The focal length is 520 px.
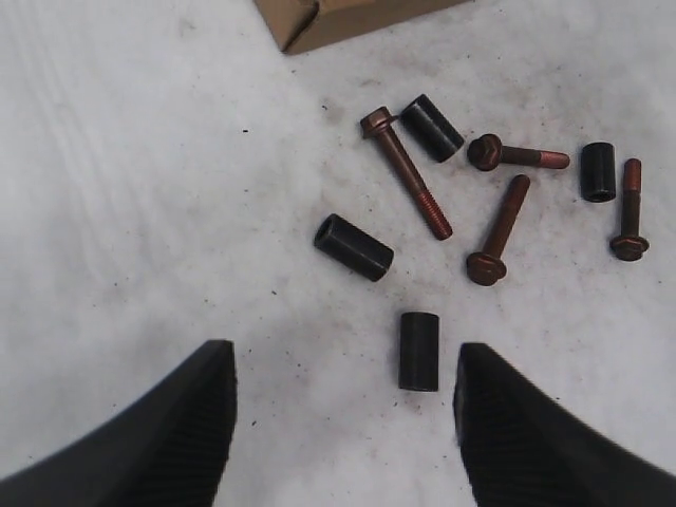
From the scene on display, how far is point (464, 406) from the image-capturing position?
0.11 metres

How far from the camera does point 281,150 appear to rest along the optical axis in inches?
9.55

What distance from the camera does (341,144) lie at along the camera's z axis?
25.8cm

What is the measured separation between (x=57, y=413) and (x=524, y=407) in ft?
0.53

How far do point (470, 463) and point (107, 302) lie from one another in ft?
0.48

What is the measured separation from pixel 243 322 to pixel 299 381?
0.113ft

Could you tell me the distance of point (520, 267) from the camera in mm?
288

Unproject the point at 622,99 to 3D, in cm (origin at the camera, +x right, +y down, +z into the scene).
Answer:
(19.6, -9.0, 36.4)

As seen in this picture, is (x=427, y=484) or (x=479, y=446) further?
(x=427, y=484)

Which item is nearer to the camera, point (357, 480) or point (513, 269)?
point (357, 480)

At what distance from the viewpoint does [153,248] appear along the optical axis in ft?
0.68

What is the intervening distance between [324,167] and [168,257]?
85 millimetres

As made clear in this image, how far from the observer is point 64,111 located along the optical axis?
20.6 cm

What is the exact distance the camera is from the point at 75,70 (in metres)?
0.21

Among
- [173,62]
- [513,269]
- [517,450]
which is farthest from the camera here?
[513,269]

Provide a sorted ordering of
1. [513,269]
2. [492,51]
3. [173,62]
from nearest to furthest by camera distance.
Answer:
[173,62] < [513,269] < [492,51]

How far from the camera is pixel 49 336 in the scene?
0.611 feet

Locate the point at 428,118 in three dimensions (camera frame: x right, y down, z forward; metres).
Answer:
(0.046, -0.057, 0.266)

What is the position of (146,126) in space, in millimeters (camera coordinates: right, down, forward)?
(-80, -43, 218)

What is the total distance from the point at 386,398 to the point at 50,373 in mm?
135

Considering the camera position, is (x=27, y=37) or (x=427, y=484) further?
(x=427, y=484)

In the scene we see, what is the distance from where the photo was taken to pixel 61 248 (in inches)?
7.65

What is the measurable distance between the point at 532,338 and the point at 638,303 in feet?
0.30
